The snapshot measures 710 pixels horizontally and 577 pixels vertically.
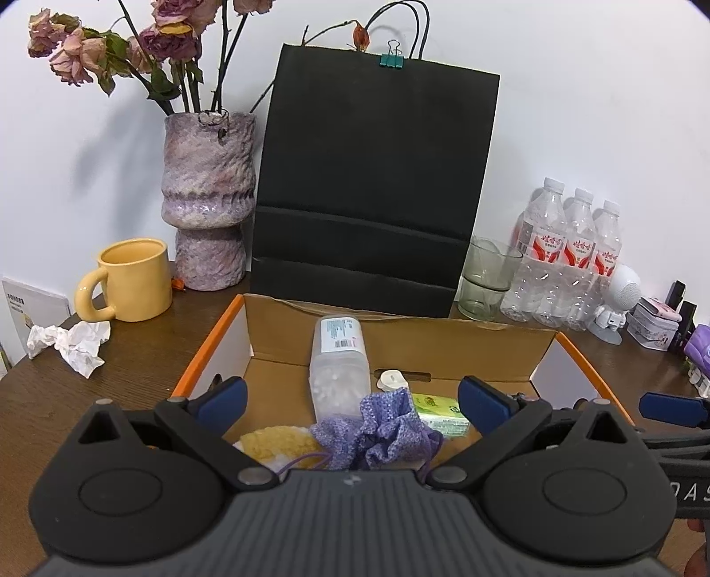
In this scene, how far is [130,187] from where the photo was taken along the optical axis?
0.476m

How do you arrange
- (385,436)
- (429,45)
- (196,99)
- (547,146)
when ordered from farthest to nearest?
(547,146)
(429,45)
(196,99)
(385,436)

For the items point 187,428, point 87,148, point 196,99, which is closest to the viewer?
point 187,428

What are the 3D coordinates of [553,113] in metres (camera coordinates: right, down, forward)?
(0.303, -0.280, 0.378)

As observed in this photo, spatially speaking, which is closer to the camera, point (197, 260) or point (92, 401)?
point (92, 401)

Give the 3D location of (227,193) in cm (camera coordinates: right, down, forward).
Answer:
(-15.3, -12.7, 37.0)

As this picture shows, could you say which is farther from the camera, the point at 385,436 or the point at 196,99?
the point at 196,99

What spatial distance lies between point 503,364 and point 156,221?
1.890 feet

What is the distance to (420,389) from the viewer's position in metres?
0.310

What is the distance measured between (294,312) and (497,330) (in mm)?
194

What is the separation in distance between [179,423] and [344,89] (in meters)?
0.355

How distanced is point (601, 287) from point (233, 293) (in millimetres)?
580

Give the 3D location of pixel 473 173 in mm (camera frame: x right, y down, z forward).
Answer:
(132, -137, 330)

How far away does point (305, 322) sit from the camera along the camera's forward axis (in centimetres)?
29.7

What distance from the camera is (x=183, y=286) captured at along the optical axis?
416mm

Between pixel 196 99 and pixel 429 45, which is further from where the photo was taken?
pixel 429 45

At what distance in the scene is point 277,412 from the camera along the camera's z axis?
260mm

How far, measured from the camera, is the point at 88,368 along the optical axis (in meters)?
0.235

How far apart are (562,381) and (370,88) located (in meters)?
0.369

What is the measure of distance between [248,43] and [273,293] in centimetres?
37.8

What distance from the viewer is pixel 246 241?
1.522ft

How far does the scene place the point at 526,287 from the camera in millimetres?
456

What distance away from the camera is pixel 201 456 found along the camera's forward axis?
0.063 m
